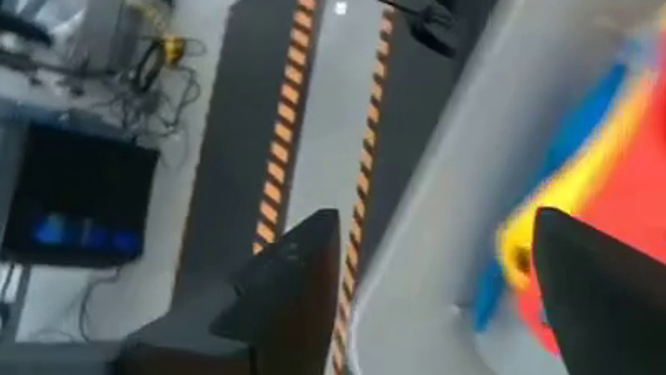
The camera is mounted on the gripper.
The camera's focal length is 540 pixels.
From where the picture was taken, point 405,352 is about twenty-one centimetres away.
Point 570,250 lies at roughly nine centimetres from the camera.
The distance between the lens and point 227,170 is one hundred eighty-three centimetres.
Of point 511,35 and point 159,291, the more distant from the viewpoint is point 159,291.
